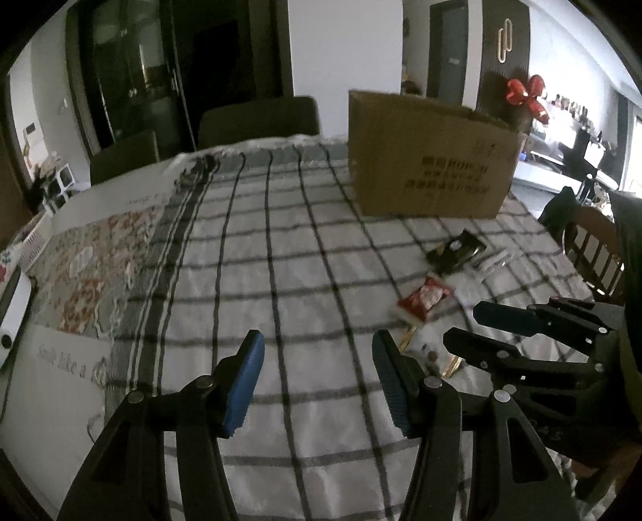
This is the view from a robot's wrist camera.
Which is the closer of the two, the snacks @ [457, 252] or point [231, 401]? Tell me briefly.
Point [231, 401], I think.
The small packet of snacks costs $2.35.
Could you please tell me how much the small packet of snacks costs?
$2.35
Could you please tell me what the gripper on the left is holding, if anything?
Nothing, it appears empty.
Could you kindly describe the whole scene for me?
Black robotic grippers reach over a table covered with a cloth, with a brown cardboard box and a few small packets on it. Chairs stand around the table, and the room behind has white walls, dark doors and a shiny red bow.
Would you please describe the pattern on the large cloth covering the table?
Dark checked lines on a pale background
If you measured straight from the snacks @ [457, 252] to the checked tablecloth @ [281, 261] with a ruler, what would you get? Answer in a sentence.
My estimate is 20.5 centimetres.
